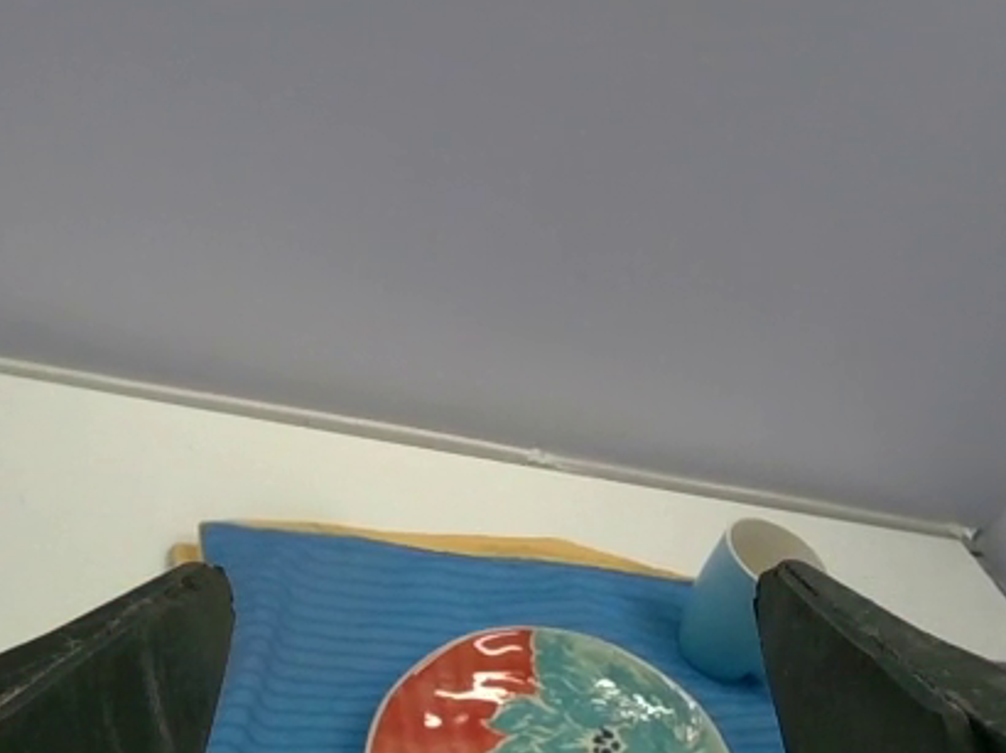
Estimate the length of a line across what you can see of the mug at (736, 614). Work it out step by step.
Physical size ~ 11.6 cm
Opposite edges: (705, 670), (784, 531)
Apparent size = sqrt((784 - 705)**2 + (670 - 531)**2) = 160 px
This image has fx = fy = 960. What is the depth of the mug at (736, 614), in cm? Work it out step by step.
Depth = focal length * physical size / apparent size = 960 * 11.6 / 160 = 69.6 cm
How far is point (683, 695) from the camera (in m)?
0.62
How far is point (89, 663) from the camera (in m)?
0.10
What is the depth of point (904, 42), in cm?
70.3
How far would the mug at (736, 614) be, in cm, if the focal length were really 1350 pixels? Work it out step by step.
Depth = focal length * physical size / apparent size = 1350 * 11.6 / 160 = 97.9 cm
